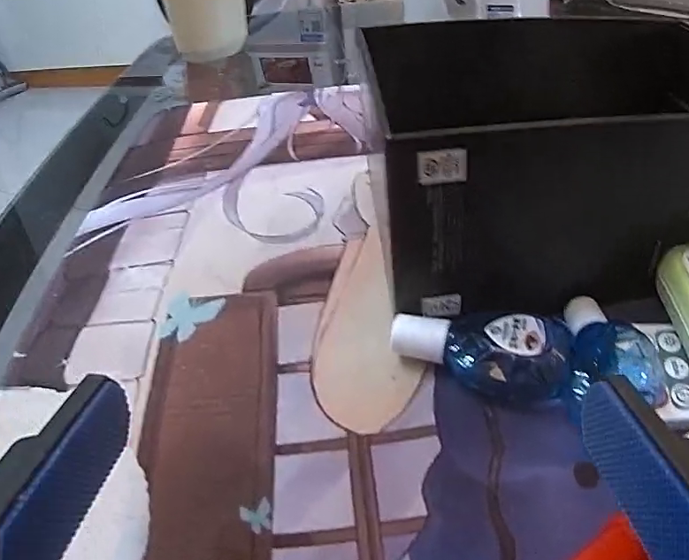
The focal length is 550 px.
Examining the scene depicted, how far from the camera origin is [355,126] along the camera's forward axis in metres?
0.309

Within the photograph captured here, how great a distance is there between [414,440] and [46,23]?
221.3 cm

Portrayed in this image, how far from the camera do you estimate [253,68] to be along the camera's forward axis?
1.362ft

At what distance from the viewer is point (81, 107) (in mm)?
1703

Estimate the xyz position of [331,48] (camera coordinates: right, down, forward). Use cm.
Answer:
(-1.2, -19.9, 43.8)

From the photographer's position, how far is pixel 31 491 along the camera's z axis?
70 mm

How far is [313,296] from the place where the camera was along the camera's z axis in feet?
0.664

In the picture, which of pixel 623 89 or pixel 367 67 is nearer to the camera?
pixel 367 67

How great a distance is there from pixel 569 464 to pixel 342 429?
0.066 m

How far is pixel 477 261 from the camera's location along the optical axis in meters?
0.162

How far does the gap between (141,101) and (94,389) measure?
1.149 feet

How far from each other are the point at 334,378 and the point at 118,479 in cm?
7.6

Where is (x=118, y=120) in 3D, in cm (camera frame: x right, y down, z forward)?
(-16.9, -11.5, 36.8)

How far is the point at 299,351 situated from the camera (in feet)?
0.597

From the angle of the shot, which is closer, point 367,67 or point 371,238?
point 367,67

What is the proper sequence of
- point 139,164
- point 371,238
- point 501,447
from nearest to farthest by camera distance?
1. point 501,447
2. point 371,238
3. point 139,164

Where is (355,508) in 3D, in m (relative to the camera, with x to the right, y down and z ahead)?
(0.003, 0.061, 0.137)

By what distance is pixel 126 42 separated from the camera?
1626 mm

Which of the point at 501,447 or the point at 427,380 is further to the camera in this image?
the point at 427,380

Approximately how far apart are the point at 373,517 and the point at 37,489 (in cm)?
8.8

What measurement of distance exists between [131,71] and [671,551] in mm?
531

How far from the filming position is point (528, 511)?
12.9cm

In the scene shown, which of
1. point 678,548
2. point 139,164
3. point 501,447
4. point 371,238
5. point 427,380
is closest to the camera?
point 678,548
